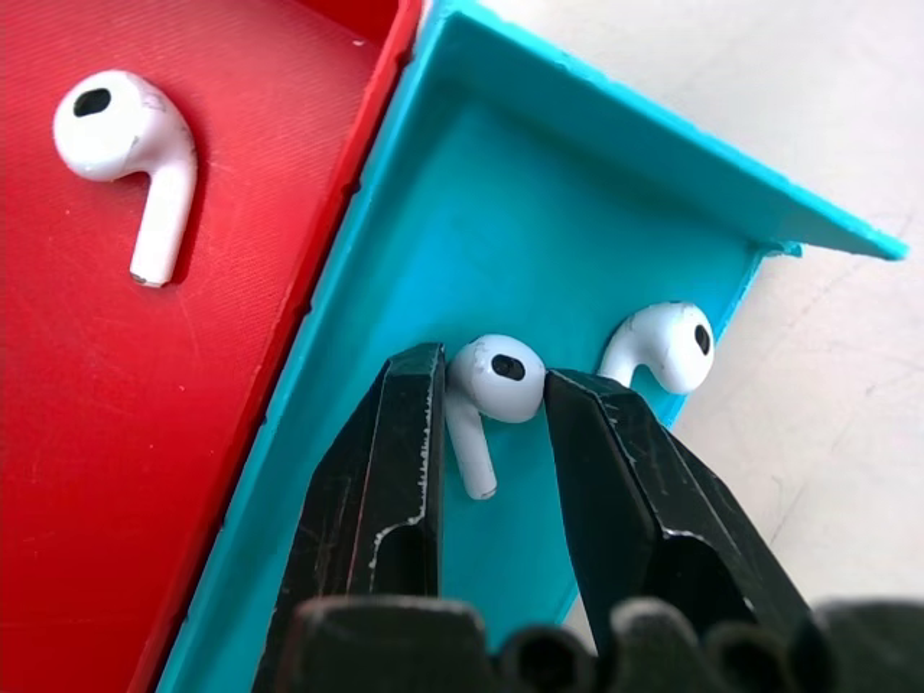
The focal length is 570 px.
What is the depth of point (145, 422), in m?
0.102
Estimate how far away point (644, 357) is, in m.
0.105
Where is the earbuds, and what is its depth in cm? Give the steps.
Location: (497, 373)
Edge pixels: (457, 455), (518, 340)
Span in pixels = sqrt((518 - 457)^2 + (455 - 340)^2) = 130 px
Actual span: about 2.3 cm
Depth = focal length * actual span / span in pixels = 570 * 2.3 / 130 = 10.1 cm
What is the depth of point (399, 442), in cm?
6.8
